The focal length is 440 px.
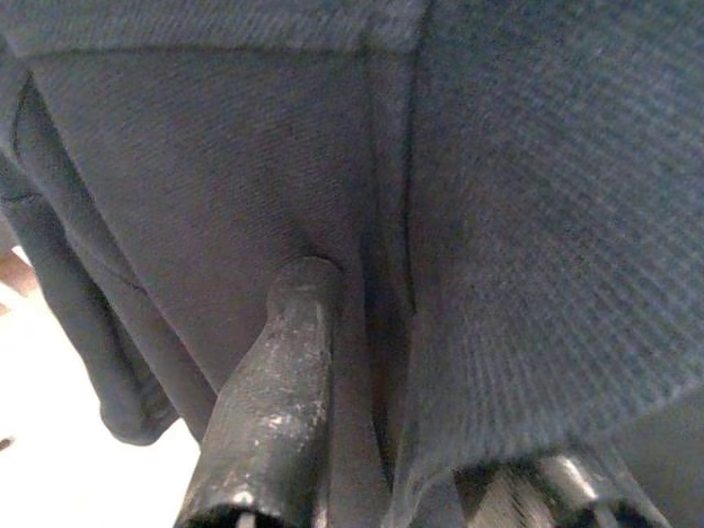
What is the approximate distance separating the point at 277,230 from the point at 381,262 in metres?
0.025

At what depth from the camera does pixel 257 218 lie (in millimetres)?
100

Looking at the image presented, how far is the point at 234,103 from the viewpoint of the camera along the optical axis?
0.259 ft

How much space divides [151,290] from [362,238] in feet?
0.219

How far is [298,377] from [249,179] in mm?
47

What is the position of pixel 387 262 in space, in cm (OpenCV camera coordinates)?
(0.8, 0.0, 9.5)

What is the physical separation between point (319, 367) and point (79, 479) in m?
1.066

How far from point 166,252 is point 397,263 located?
0.063 metres

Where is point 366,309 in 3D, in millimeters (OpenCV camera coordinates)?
(4, 11, 108)

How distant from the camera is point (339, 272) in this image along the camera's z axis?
0.319 ft

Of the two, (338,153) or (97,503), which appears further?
(97,503)

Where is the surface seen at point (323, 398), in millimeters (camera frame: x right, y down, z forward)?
(-4, 18, 60)

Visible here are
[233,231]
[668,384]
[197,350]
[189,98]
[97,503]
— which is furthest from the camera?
[97,503]

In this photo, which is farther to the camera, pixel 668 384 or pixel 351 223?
pixel 351 223

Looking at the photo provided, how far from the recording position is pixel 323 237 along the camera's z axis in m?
0.096

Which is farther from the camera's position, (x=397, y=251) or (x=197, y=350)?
(x=197, y=350)

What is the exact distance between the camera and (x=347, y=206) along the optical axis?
0.308 feet

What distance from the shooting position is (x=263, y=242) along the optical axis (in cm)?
10.6

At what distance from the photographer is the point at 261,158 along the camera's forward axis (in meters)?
0.087

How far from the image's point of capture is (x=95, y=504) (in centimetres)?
84.2

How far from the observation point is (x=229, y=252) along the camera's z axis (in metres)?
0.111

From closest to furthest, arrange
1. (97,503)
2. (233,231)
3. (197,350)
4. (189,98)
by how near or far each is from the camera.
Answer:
(189,98) < (233,231) < (197,350) < (97,503)
